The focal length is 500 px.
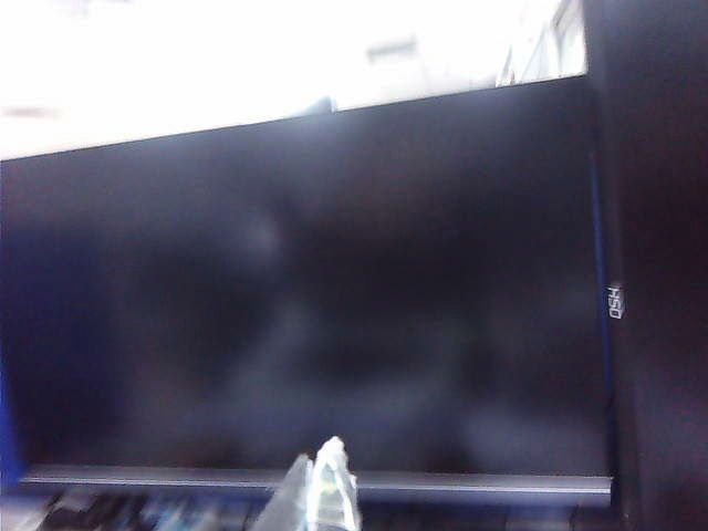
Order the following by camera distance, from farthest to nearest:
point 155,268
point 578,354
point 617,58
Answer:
point 155,268 → point 578,354 → point 617,58

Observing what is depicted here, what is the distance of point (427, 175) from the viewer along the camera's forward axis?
1.451 feet

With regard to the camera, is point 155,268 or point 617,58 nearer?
point 617,58

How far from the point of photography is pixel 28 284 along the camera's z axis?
54.2cm

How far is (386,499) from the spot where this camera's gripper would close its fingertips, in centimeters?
43.8

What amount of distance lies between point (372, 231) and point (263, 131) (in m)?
0.138

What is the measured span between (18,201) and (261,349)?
11.89 inches

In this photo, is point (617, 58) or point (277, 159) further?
point (277, 159)

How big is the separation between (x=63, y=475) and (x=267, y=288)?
33.4 cm

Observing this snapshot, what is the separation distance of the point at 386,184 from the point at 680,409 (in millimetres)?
312

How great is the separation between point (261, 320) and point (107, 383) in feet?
0.631

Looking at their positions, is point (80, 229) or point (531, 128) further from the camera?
point (80, 229)

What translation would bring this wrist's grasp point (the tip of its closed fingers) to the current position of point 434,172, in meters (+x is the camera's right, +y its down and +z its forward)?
(0.074, -0.118, 0.345)

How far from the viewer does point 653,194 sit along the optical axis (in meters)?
0.391

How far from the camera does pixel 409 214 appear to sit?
1.479ft

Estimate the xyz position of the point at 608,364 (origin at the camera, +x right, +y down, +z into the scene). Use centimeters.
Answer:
(21.5, 8.7, 43.7)

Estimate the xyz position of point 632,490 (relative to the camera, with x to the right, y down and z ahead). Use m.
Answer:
(0.244, 0.203, 0.452)

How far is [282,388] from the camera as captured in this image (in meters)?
0.501

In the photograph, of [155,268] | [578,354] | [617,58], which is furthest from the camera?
[155,268]

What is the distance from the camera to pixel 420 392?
473 millimetres

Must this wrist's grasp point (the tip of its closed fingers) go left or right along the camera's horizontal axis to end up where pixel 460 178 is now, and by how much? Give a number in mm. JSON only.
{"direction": "right", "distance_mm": 96}

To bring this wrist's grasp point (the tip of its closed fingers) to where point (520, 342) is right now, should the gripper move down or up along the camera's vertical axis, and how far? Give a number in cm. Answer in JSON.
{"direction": "down", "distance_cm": 3.3}

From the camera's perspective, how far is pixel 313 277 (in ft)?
1.570

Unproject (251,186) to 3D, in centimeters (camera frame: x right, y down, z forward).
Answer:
(-10.3, -7.4, 47.8)

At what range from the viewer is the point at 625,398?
17.18 inches

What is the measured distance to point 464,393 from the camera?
0.464 meters

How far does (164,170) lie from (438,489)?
1.318ft
